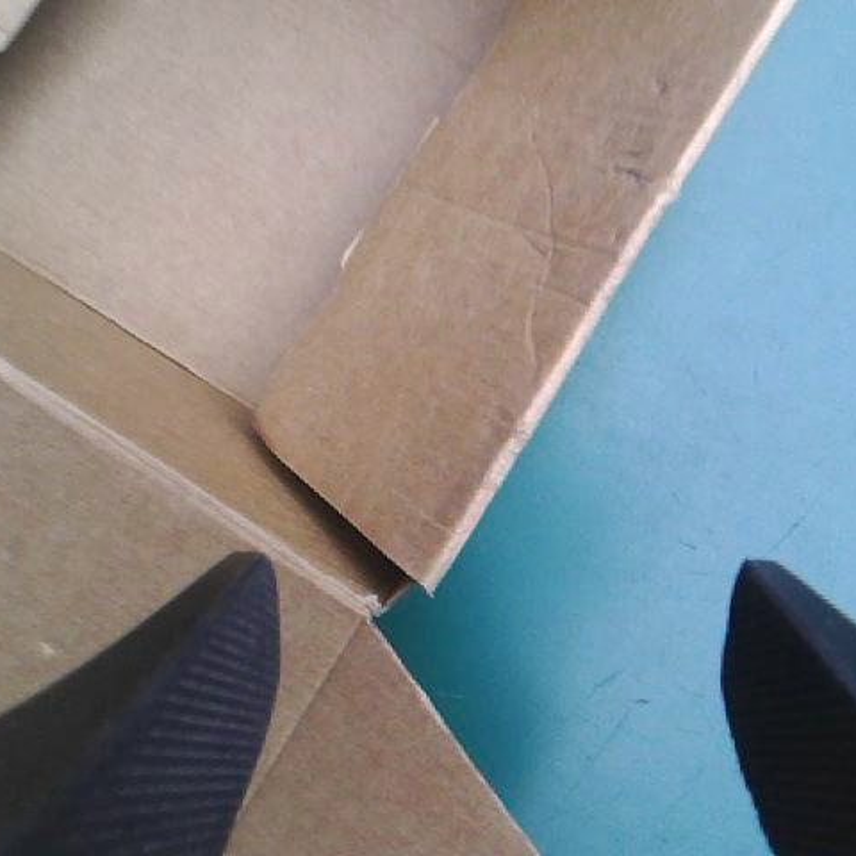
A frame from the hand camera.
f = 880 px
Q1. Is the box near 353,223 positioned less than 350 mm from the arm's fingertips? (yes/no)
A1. Yes.

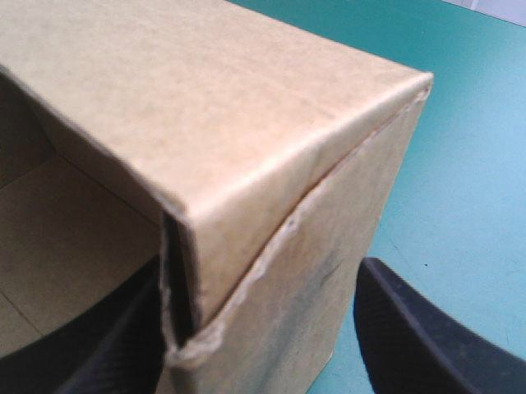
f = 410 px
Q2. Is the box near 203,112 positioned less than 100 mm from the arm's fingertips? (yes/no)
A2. Yes.

